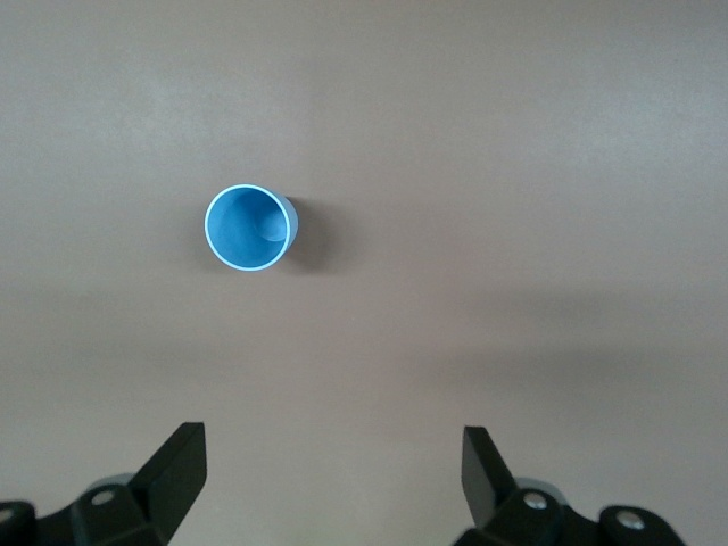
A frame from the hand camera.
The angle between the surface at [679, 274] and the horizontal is 0°.
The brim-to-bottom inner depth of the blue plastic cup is 0.103 m.
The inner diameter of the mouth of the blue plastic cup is 0.073 m.
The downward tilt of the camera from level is 79°.
